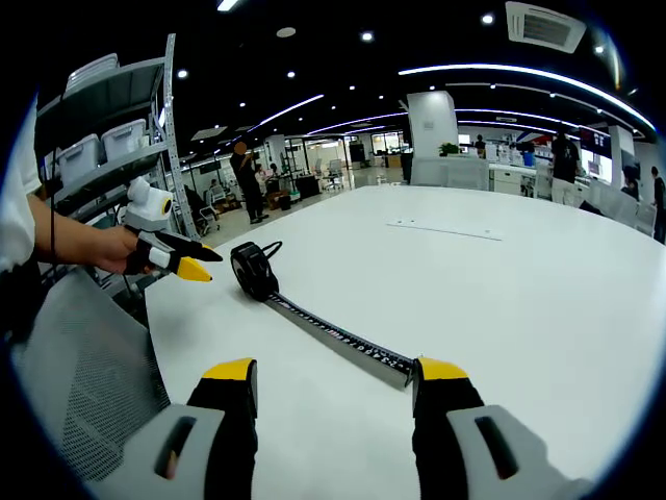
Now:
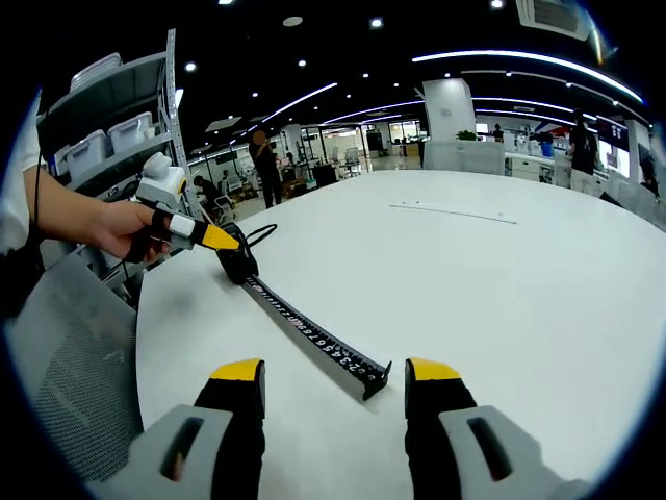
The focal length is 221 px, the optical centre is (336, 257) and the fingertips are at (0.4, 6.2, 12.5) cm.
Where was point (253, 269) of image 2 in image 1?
[274, 286]
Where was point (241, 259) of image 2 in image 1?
[263, 278]
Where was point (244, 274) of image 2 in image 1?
[266, 292]
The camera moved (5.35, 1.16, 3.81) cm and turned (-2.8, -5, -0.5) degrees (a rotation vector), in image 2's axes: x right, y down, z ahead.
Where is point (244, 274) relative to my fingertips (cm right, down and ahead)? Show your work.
In image 1: (266, 292)
Lens distortion: too large to triangulate
Depth by eye: about 30.1 cm
Right of the camera: about -13.5 cm
Down from the camera: about 2.5 cm
From the fingertips = (right, down, depth) - fingertips = (-13.5, 2.5, 30.1) - (0.4, 6.2, 12.5) = (-13.9, -3.7, 17.6) cm
Would the fingertips close on that exact spot? no
